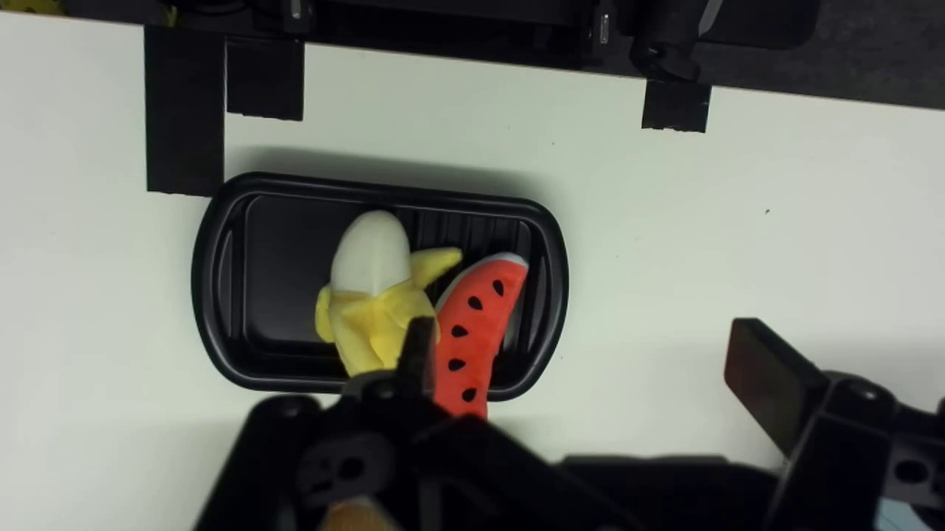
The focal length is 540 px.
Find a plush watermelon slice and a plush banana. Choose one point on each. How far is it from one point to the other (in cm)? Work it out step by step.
Plush watermelon slice: at (477, 301), depth ~ 36.5 cm
Plush banana: at (372, 297), depth ~ 34.8 cm
Difference in the image plane ~ 6.7 cm
Depth difference = 36.5 - 34.8 = 1.7 cm
Total distance = sqrt(difference in the image plane**2 + depth difference**2) = sqrt(6.7**2 + 1.7**2) = 6.9 cm
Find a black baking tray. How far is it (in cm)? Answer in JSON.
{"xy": [277, 218], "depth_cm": 37.8}
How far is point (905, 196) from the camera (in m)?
0.432
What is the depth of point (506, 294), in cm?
37.1
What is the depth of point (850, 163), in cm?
42.0
